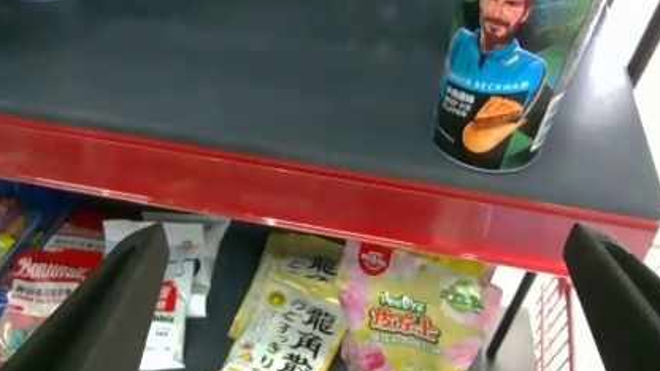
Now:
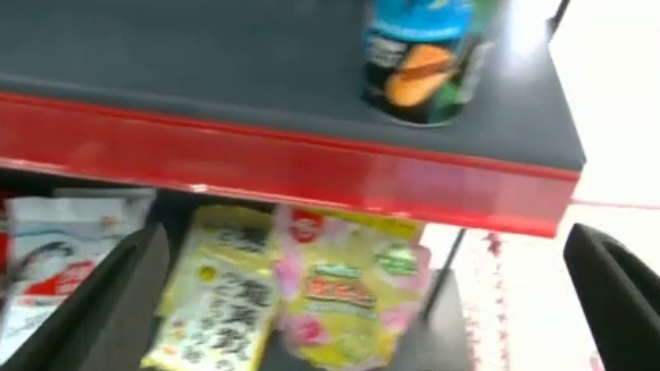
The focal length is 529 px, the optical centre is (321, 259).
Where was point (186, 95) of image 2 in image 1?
[270, 138]
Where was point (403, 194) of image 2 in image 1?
[470, 235]
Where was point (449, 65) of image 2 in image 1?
[518, 116]
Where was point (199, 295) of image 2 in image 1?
[267, 320]
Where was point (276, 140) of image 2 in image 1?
[351, 182]
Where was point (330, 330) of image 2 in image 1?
[394, 362]
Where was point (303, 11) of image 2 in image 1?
[382, 59]
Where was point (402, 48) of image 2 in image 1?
[472, 99]
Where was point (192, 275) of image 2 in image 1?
[262, 299]
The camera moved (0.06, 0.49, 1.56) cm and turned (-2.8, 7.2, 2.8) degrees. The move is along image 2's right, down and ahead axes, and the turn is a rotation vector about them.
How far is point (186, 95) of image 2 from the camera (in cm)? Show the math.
Same point in image 1: (270, 138)
Lens distortion: small
With the camera's turn undone = (270, 138) rotated by (2.8, -7.2, -2.8) degrees = (194, 112)
Shift in y = 112 - 95 = 17 px
Pixels from centre = 112 - 259 = -147 px
Depth = (focal length × move down - pixels from centre × move ahead) / shift = (529 × 0.49 - (-147) × 1.56) / 17 = (259.21 - (-229.32)) / 17 = 488.53 / 17 = 28.7 cm
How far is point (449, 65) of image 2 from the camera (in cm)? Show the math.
Same point in image 1: (518, 116)
Lens distortion: small
With the camera's turn undone = (518, 116) rotated by (2.8, -7.2, -2.8) degrees = (440, 86)
Shift in y = 86 - 65 = 21 px
Pixels from centre = 86 - 259 = -173 px
Depth = (focal length × move down - pixels from centre × move ahead) / shift = (529 × 0.49 - (-173) × 1.56) / 21 = (259.21 - (-269.88)) / 21 = 529.09 / 21 = 25.2 cm
